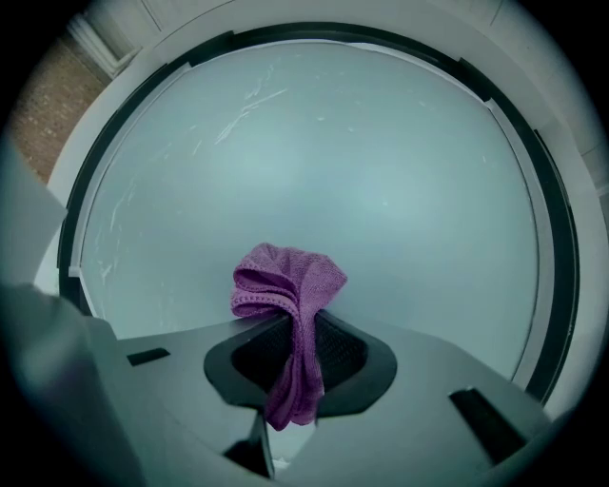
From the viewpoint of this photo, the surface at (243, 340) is 2.3 inches away.
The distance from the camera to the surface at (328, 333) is 3.2 inches.
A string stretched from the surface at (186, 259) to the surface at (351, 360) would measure 8.0 inches.
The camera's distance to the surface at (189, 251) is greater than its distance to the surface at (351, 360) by 3.8 inches.
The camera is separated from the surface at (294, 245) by 5.8 inches.
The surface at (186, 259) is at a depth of 6.1 inches.
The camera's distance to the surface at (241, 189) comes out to 6.4 inches.
